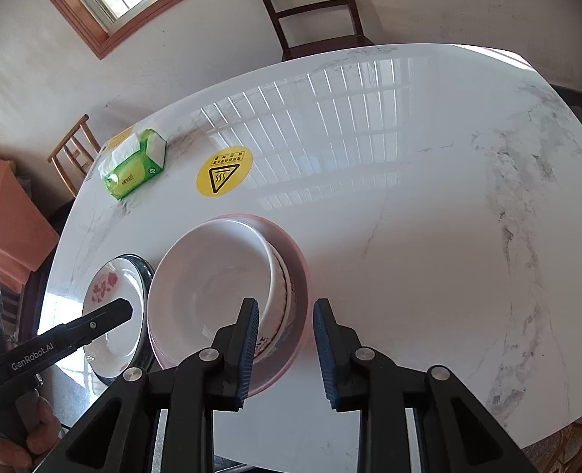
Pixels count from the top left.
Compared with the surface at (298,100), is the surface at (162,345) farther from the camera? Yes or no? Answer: No.
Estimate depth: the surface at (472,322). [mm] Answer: Approximately 185 millimeters.
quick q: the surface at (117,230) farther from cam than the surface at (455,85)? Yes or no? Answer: Yes.
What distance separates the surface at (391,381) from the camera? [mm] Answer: Approximately 64 millimeters.
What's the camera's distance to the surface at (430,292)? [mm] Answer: Approximately 212 millimeters.
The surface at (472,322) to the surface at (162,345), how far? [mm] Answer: Approximately 260 millimeters.
